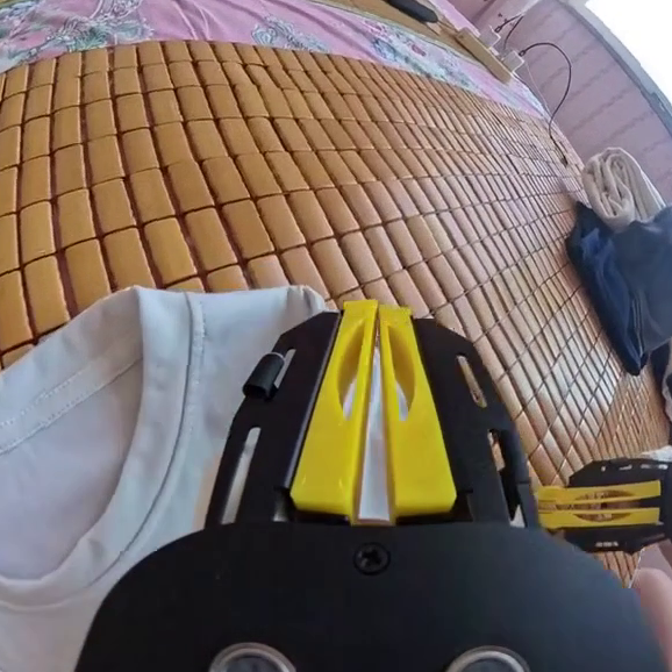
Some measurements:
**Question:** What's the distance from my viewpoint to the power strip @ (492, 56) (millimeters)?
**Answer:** About 527 mm from the camera.

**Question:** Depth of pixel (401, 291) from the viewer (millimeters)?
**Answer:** I'd say 222 mm.

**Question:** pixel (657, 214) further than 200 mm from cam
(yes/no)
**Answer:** Yes

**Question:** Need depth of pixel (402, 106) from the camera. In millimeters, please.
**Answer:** Around 306 mm.

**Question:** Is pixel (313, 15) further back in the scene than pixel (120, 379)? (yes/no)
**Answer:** Yes

